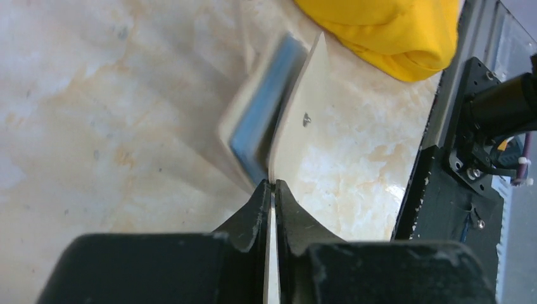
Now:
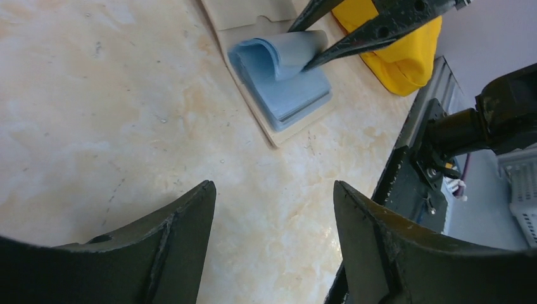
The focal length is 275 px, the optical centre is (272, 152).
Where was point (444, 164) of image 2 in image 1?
[495, 150]
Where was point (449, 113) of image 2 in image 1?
[496, 69]
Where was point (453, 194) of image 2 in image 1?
[512, 181]
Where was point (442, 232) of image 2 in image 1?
[498, 244]
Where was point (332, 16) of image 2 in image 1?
[304, 13]
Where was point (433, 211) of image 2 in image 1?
[481, 225]
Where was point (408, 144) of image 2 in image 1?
[438, 142]
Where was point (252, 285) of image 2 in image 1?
out of view
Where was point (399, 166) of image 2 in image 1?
[427, 181]
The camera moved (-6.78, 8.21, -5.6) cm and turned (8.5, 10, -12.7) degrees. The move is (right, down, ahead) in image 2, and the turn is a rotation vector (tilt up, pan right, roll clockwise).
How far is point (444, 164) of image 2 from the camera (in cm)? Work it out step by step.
Same point in image 1: (495, 150)
Lens distortion: small
With the camera's turn undone = (495, 150) rotated by (-8.5, -10, 12.7) degrees = (420, 229)
Shift in y = 229 - 164 = 65 px
Pixels from centre = 229 - 152 = 77 px
Depth = (focal length * move down - pixels from centre * move ahead) / shift = (275 * 8.21 - 77 * (-5.6)) / 65 = (2257.75 - (-431.2)) / 65 = 2688.95 / 65 = 41.4 cm
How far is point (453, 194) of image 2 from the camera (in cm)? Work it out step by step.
Same point in image 1: (512, 181)
Lens distortion: small
With the camera's turn undone = (512, 181) rotated by (-8.5, -10, 12.7) degrees = (430, 260)
Shift in y = 260 - 194 = 66 px
Pixels from centre = 260 - 152 = 108 px
Depth = (focal length * move down - pixels from centre * move ahead) / shift = (275 * 8.21 - 108 * (-5.6)) / 66 = (2257.75 - (-604.8)) / 66 = 2862.55 / 66 = 43.4 cm
